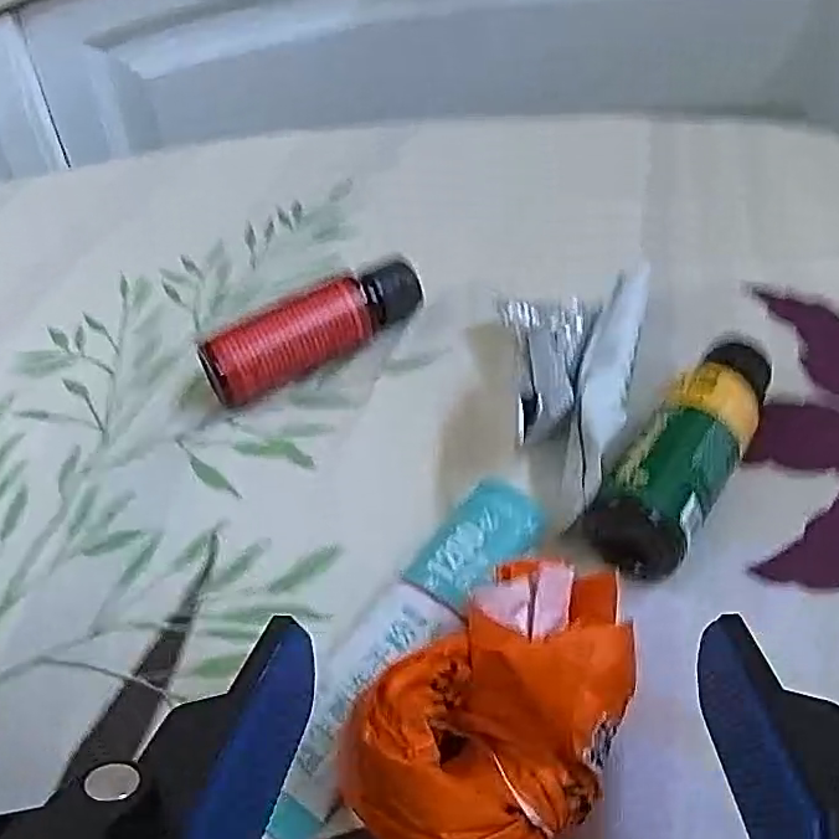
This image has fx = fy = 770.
would the red bottle at (307, 332) be more than 0.011 meters across
(Y/N)

Y

Which sits further from the lens, the crumpled silver wrapper or the red bottle at (307, 332)?

red bottle

I'm wondering how far the red bottle at (307, 332) is from the crumpled orange bag at (487, 739). I need it in m. Number only.

0.144

Which is the more distant of the green bottle at (673, 459) and the crumpled orange bag?

green bottle

